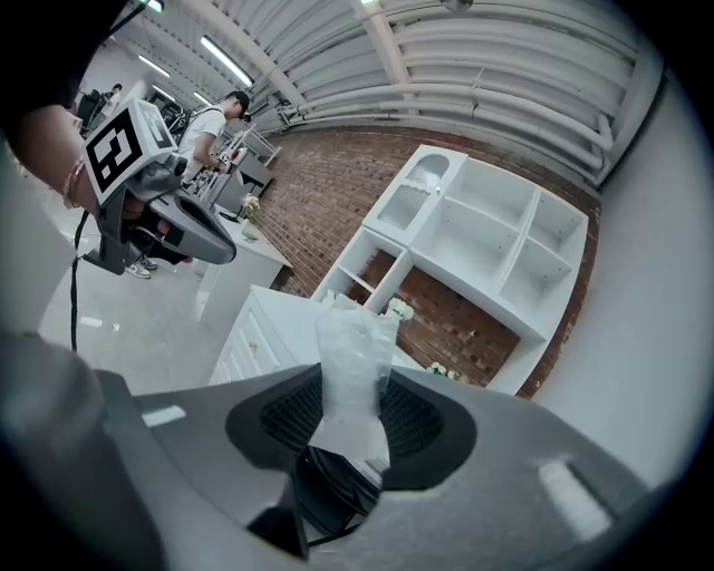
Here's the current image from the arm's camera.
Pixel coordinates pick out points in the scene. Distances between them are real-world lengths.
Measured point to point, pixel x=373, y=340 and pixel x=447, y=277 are 728 millimeters apart.
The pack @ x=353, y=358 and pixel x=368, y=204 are 1342 millimeters apart.
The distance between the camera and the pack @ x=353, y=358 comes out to 94 millimeters.
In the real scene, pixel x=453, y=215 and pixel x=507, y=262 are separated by 370 millimeters, point to point.
